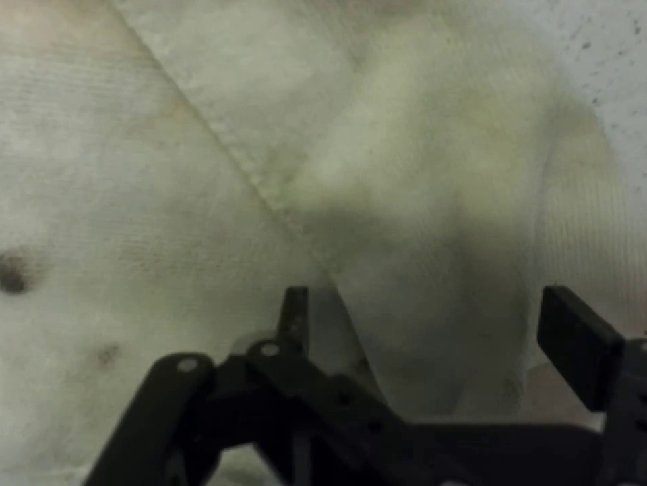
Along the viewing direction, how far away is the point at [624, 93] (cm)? Close to 16.5 cm.
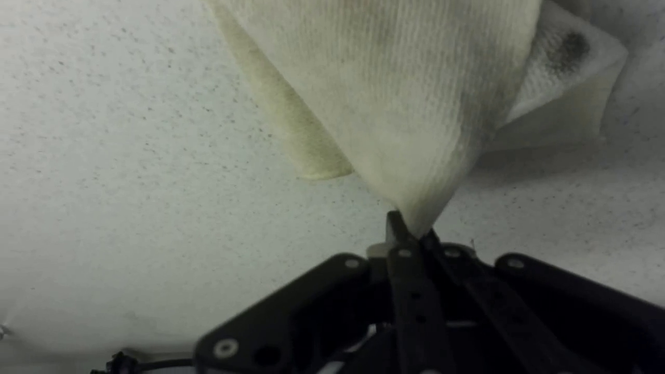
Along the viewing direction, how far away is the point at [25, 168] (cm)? Close to 26.0 cm.
